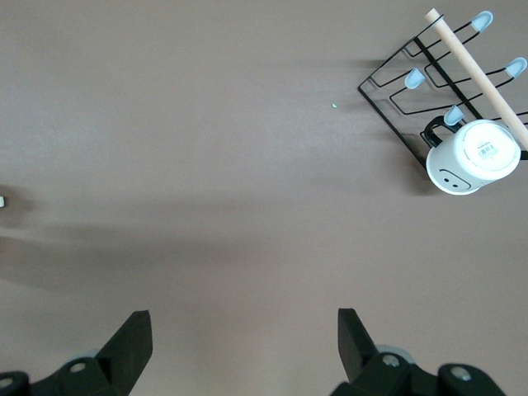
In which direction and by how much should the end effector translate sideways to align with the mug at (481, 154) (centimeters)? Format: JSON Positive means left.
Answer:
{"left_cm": -30.9}
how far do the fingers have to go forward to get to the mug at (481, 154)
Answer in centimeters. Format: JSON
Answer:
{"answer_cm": 27.9}
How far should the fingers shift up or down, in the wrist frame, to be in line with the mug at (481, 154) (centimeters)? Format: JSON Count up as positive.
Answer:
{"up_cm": 8.9}
